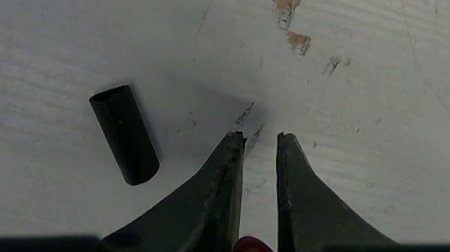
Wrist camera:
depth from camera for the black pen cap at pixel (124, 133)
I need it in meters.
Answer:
Close to 0.15 m.
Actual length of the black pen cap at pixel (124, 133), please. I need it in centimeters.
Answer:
3 cm or so.
